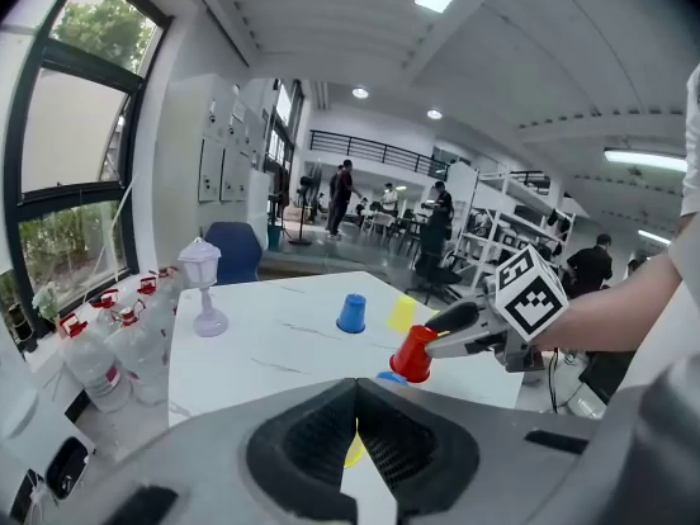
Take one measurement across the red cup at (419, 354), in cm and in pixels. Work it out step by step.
Physical size ≈ 5.2 cm
Edges: (402, 343), (430, 361)
Size in the image = sqrt((430 - 402)^2 + (361 - 343)^2) = 33 px
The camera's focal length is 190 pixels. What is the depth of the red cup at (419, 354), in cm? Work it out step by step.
Depth = focal length * physical size / size in the image = 190 * 5.2 / 33 = 29.9 cm
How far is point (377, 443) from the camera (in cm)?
8.2
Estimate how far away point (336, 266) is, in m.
2.56
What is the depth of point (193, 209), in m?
1.01
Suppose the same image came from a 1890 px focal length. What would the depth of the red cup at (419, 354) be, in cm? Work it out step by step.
Depth = focal length * physical size / size in the image = 1890 * 5.2 / 33 = 297.8 cm
